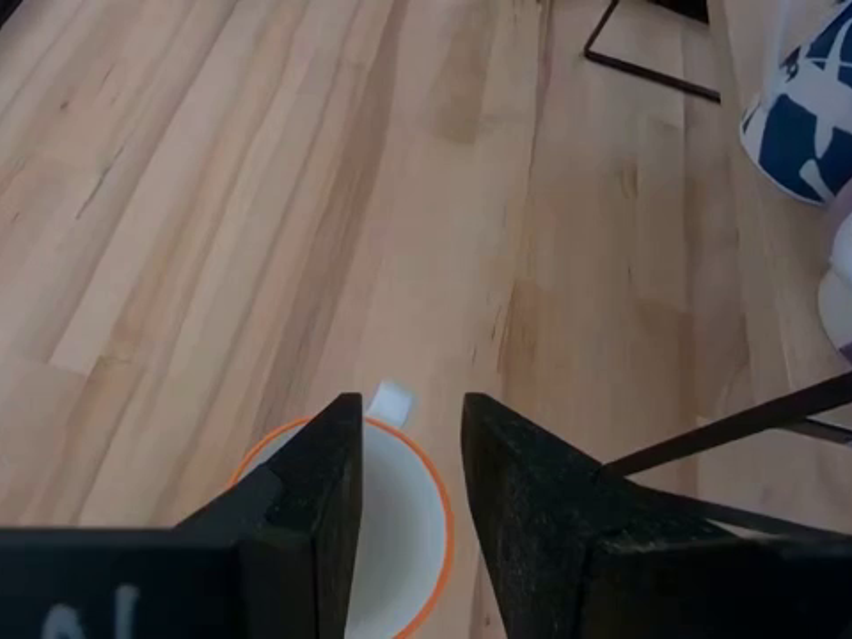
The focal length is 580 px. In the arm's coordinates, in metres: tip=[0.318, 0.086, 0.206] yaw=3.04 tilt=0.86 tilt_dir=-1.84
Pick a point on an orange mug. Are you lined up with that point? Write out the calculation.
Orange mug: pixel (393, 531)
Going straight down, the gripper lands at: (313, 561)
Error right in the image ≈ 0.021 m
Error up in the image ≈ 0.000 m
Image right, in the arm's axes = (cos(yaw), sin(yaw)) = (cos(3.04), sin(3.04)) = (-0.995, 0.101)
Image up, in the arm's axes = (-sin(yaw), cos(yaw)) = (-0.101, -0.995)
Move = error right * image right + error up * image up = 0.021 * (-0.995, 0.101) + 0.000 * (-0.101, -0.995) = (-0.021, 0.002) m
New position = tip + move = (0.318, 0.086) + (-0.021, 0.002) = (0.297, 0.088) m
Distance to move = sqrt((-0.021)^2 + 0.002^2) = 0.021 m
Lined up (within 0.02 m)? 0.021 >= 0.02, so no
